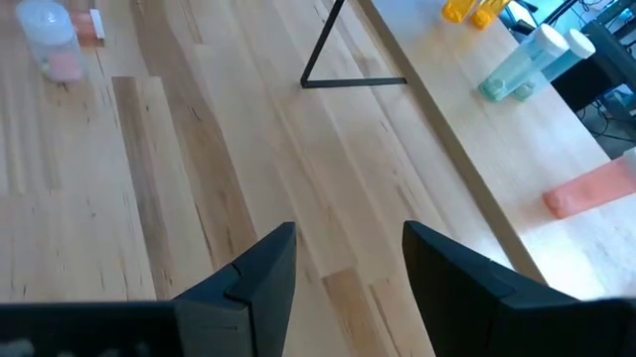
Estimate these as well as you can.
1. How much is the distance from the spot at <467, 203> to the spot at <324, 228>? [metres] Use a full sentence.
The 3D distance between the spot at <467, 203> and the spot at <324, 228> comes to 0.216 metres.
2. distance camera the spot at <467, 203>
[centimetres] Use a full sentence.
The distance between the lens and the spot at <467, 203> is 42.6 centimetres.
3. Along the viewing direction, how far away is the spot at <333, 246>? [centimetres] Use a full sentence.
The z-distance from the camera to the spot at <333, 246> is 32.0 centimetres.
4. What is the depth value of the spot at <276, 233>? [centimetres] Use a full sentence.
Relative to the camera, the spot at <276, 233> sits at a depth of 9.5 centimetres.
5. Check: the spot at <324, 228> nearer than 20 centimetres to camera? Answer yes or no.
no
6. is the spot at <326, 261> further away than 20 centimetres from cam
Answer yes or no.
yes
